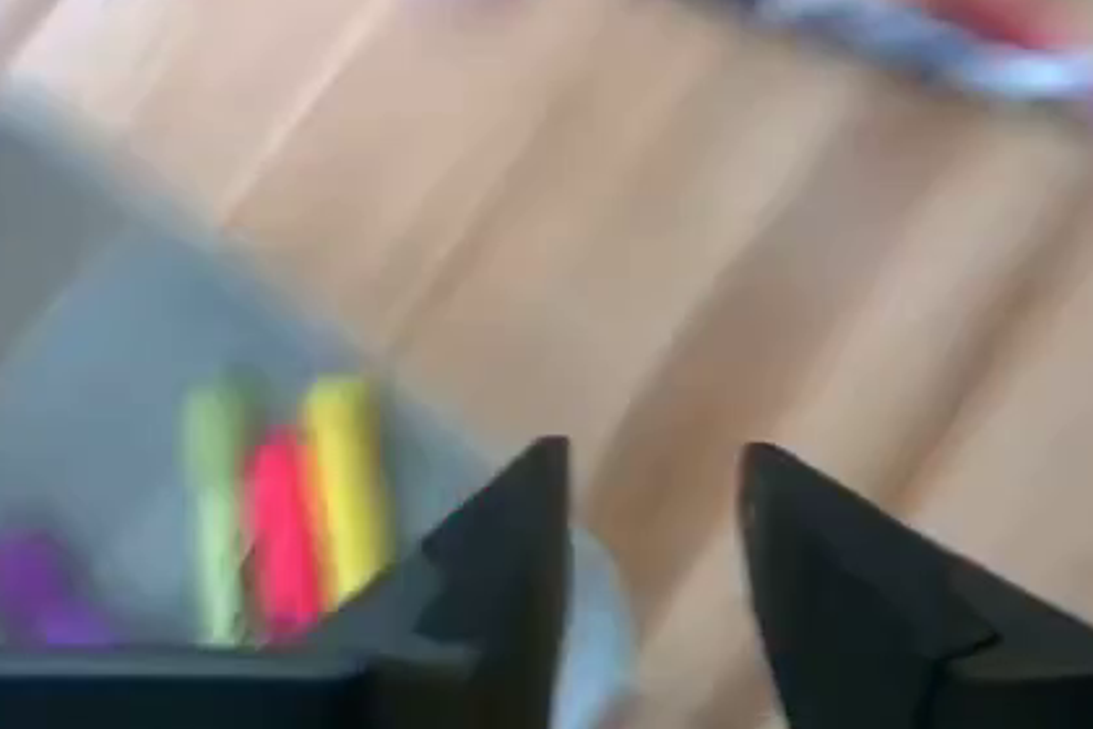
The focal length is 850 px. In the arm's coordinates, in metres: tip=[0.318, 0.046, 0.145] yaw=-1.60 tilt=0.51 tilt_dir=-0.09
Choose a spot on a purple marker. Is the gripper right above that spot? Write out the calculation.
Purple marker: at (24, 587)
Going straight down, the gripper lands at: (615, 482)
Gap right in the image ~ -0.164 m
Gap up in the image ~ -0.029 m
Image right, in the arm's axes = (cos(yaw), sin(yaw)) = (cos(-1.60), sin(-1.60)) = (-0.029, -1.000)
Image up, in the arm's axes = (-sin(yaw), cos(yaw)) = (1.000, -0.029)
Move = gap right * image right + gap up * image up = -0.164 * (-0.029, -1.000) + (-0.029) * (1.000, -0.029) = (-0.024, 0.165) m
Goal = tip + move = (0.318, 0.046) + (-0.024, 0.165) = (0.294, 0.211) m
Length of the move = sqrt((-0.024)**2 + 0.165**2) = 0.167 m
Lined up (within 0.02 m)? 0.167 >= 0.02, so no
